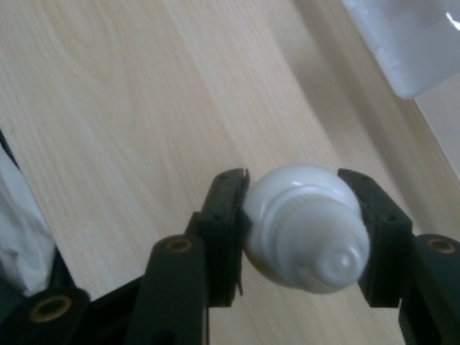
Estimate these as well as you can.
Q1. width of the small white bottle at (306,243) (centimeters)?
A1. 2.8 cm

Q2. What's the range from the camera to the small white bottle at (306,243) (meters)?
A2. 0.067 m

